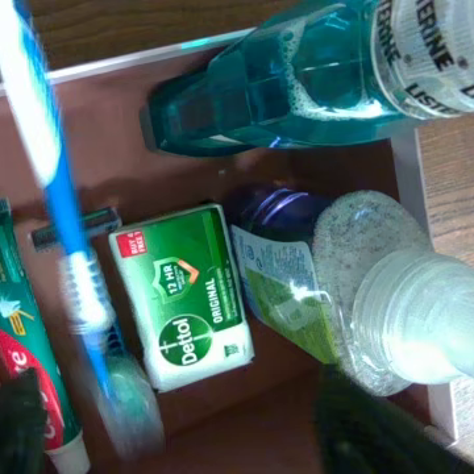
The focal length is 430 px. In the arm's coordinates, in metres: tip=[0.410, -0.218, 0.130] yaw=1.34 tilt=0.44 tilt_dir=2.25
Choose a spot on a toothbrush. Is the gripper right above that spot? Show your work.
Toothbrush: at (127, 403)
Going straight down, the gripper lands at: (109, 274)
Error right in the picture: about 0.005 m
Error up in the picture: about -0.060 m
Picture right, in the arm's axes = (cos(yaw), sin(yaw)) = (cos(1.34), sin(1.34)) = (0.229, 0.973)
Picture up, in the arm's axes = (-sin(yaw), cos(yaw)) = (-0.973, 0.229)
Move = error right * picture right + error up * picture up = 0.005 * (0.229, 0.973) + (-0.060) * (-0.973, 0.229) = (0.060, -0.009) m
Target = tip + move = (0.410, -0.218) + (0.060, -0.009) = (0.470, -0.227) m
Distance to move = sqrt(0.060^2 + (-0.009)^2) = 0.061 m
Lined up (within 0.02 m)? 0.061 >= 0.02, so no
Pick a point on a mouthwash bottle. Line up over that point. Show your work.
Mouthwash bottle: at (356, 67)
Going straight down, the gripper lands at: (109, 274)
Error right in the picture: about 0.039 m
Error up in the picture: about 0.072 m
Picture right, in the arm's axes = (cos(yaw), sin(yaw)) = (cos(1.34), sin(1.34)) = (0.229, 0.973)
Picture up, in the arm's axes = (-sin(yaw), cos(yaw)) = (-0.973, 0.229)
Move = error right * picture right + error up * picture up = 0.039 * (0.229, 0.973) + 0.072 * (-0.973, 0.229) = (-0.061, 0.054) m
Target = tip + move = (0.410, -0.218) + (-0.061, 0.054) = (0.349, -0.164) m
Distance to move = sqrt((-0.061)^2 + 0.054^2) = 0.081 m
Lined up before moving (within 0.02 m)? 0.081 >= 0.02, so no
